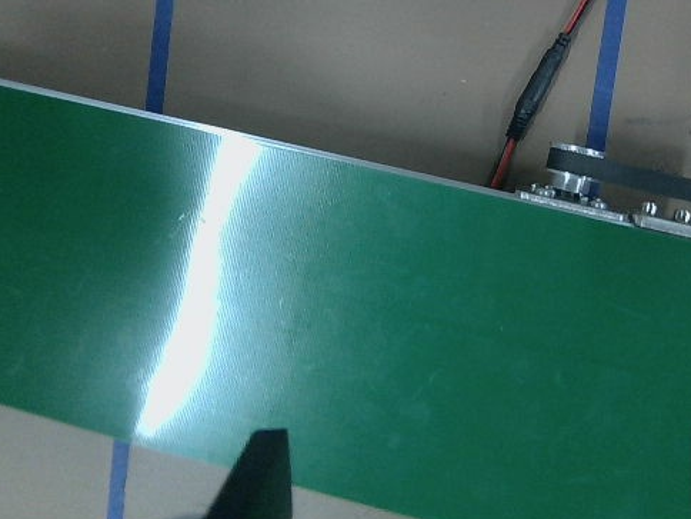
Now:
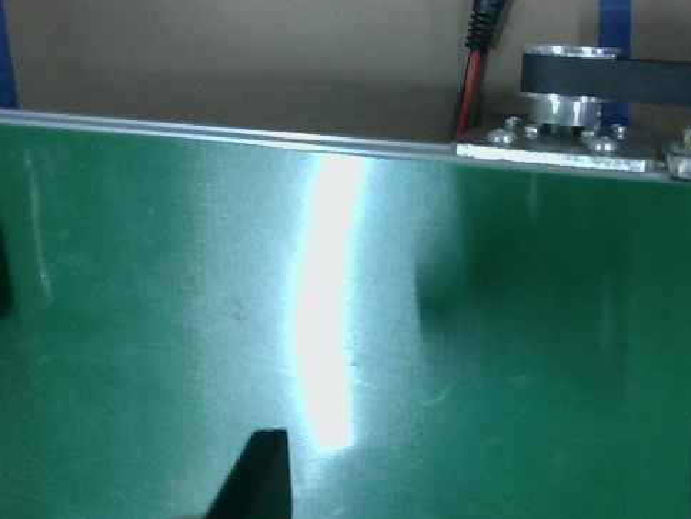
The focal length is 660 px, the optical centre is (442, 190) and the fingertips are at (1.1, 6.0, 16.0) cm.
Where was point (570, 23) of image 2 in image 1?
[571, 132]
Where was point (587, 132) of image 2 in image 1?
[583, 197]
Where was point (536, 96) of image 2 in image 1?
[556, 172]
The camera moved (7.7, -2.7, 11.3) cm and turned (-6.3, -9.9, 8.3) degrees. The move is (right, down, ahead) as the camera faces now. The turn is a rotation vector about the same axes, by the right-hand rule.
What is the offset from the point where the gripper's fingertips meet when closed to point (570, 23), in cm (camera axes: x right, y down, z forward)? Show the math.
Same point in image 1: (571, 132)
Lens distortion: small
With the camera's turn undone = (571, 132) rotated by (6.3, 9.9, -8.3) degrees = (682, 25)
Disparity in x = 682 - 570 = 112 px
Pixels from centre = 682 - 442 = 240 px
Depth = (focal length * move right - pixels from centre * move ahead) / disparity = (660 * 7.7 - 240 * 11.3) / 112 = (5082 - 2712) / 112 = 2370 / 112 = 21.2 cm
Right of the camera = (x - centre x) * depth / focal length = (570 - 442) * 21.2 / 660 = 4.1 cm
Down from the camera = (y - centre y) * depth / focal length = (23 - 190) * 21.2 / 660 = -5.4 cm
Offset = (right, down, depth) - fingertips = (4.1, -5.4, 21.2) - (1.1, 6.0, 16.0) = (3.0, -11.4, 5.2) cm
Between the fingers? no
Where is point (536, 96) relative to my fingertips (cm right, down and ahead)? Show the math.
Same point in image 1: (556, 172)
Lens distortion: small
With the camera's turn undone = (556, 172) rotated by (6.3, 9.9, -8.3) degrees = (670, 71)
Disparity in x = 670 - 536 = 134 px
Pixels from centre = 670 - 442 = 228 px
Depth = (focal length * move right - pixels from centre * move ahead) / disparity = (660 * 7.7 - 228 * 11.3) / 134 = (5082 - 2576.4) / 134 = 2505.6 / 134 = 18.7 cm
Right of the camera = (x - centre x) * depth / focal length = (536 - 442) * 18.7 / 660 = 2.7 cm
Down from the camera = (y - centre y) * depth / focal length = (96 - 190) * 18.7 / 660 = -2.7 cm
Offset = (right, down, depth) - fingertips = (2.7, -2.7, 18.7) - (1.1, 6.0, 16.0) = (1.6, -8.7, 2.7) cm
Between the fingers? no
